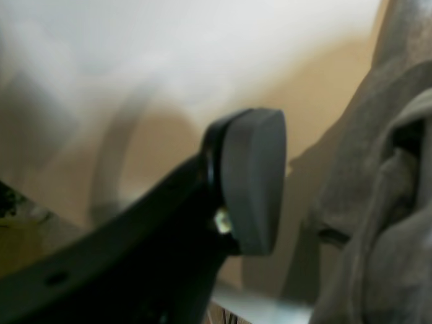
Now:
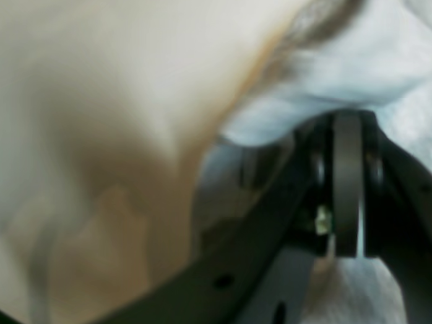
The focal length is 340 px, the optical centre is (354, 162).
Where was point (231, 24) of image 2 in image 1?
out of view
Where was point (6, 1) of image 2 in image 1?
out of view
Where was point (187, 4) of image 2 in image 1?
out of view
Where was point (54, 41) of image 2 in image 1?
out of view
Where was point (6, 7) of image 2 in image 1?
out of view
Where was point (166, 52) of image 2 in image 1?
out of view
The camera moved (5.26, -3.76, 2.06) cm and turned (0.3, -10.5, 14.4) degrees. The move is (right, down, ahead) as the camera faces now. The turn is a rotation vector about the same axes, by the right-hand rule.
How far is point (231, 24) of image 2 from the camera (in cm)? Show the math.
Same point in image 1: out of view, so can't triangulate
Depth by eye ≈ 17.8 cm
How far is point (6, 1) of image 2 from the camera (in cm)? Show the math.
Same point in image 1: out of view, so can't triangulate
Depth by eye ≈ 18.8 cm
